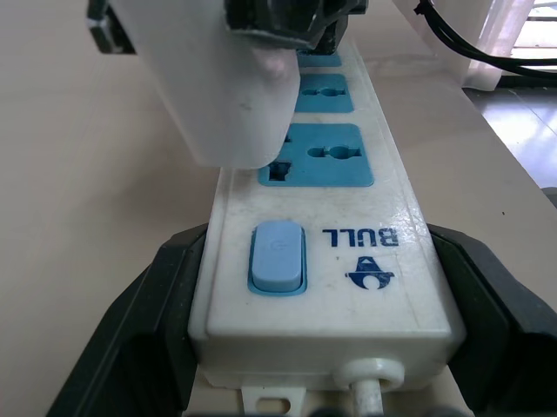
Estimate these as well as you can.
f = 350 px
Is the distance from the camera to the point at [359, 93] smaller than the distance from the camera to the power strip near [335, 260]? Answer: no
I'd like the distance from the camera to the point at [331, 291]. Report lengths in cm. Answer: 7.4 cm
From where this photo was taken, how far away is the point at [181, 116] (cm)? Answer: 6.7 cm
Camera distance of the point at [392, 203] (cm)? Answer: 9.3 cm
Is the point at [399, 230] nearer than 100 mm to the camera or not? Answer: yes
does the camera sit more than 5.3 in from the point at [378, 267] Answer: no
